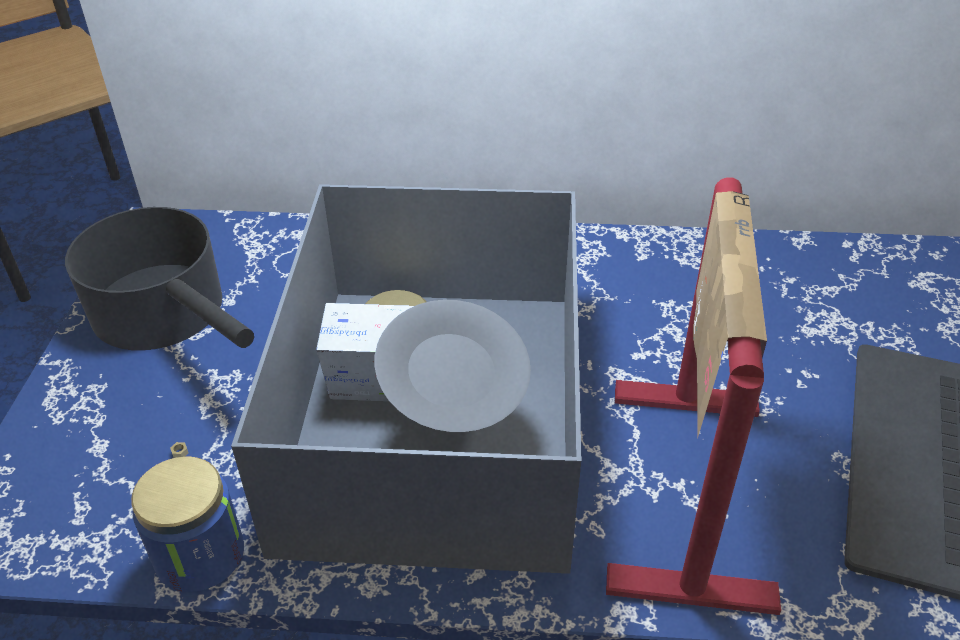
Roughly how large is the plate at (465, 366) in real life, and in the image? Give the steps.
Actual span ≈ 15.8 cm
Endpoints: (375, 366), (529, 366)
Span in the image = 529 - 375 = 154 px
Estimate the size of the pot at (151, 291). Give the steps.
Actual span ≈ 16.3 cm
Endpoints: (88, 320), (215, 264)
Span in the image = √((215 - 88)² + (320 - 264)²) = 139 px
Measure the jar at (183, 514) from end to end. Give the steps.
Actual span ≈ 12.7 cm
Endpoints: (166, 460), (208, 587)
Span in the image = √((208 - 166)² + (587 - 460)²) = 134 px
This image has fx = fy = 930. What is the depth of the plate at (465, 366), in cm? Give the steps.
Depth = focal length × actual span / span in the image = 930 × 15.8 / 154 = 95.4 cm
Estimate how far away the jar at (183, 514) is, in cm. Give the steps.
Depth = focal length × actual span / span in the image = 930 × 12.7 / 134 = 88.1 cm
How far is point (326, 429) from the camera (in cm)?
103.6
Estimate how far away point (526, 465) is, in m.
0.80
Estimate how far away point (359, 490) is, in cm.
83.3
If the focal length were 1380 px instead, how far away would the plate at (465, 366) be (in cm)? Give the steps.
Depth = focal length × actual span / span in the image = 1380 × 15.8 / 154 = 141.6 cm
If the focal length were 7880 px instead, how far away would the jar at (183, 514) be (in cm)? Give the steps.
Depth = focal length × actual span / span in the image = 7880 × 12.7 / 134 = 746.8 cm
